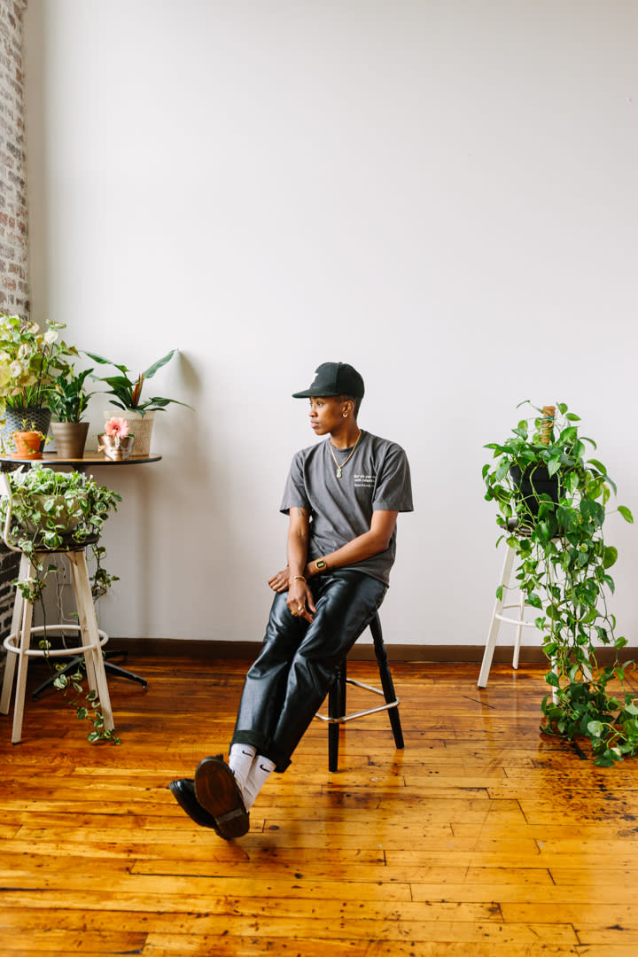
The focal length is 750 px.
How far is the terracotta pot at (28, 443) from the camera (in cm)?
299.2
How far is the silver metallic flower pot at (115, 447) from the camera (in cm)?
307.2
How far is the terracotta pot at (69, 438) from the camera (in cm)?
305.1
